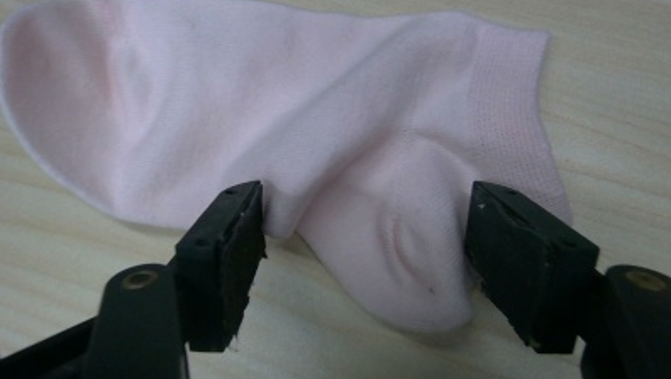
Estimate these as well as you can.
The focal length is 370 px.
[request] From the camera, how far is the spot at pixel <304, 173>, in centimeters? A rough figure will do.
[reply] Looks like 10 cm.
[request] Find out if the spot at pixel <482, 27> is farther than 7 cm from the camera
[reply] Yep
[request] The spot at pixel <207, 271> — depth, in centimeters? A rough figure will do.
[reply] It's about 7 cm away.
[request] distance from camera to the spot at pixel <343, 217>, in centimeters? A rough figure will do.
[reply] 11 cm from the camera.
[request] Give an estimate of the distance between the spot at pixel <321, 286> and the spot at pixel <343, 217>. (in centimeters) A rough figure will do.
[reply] Estimated: 3 cm.
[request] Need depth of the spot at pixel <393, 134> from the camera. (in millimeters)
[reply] Its depth is about 117 mm.
